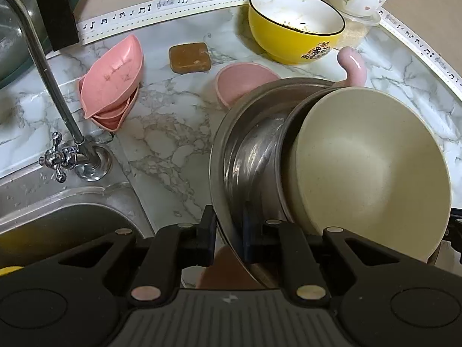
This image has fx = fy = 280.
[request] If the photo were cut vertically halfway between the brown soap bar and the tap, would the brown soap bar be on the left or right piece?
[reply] right
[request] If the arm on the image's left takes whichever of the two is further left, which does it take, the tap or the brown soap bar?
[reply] the tap
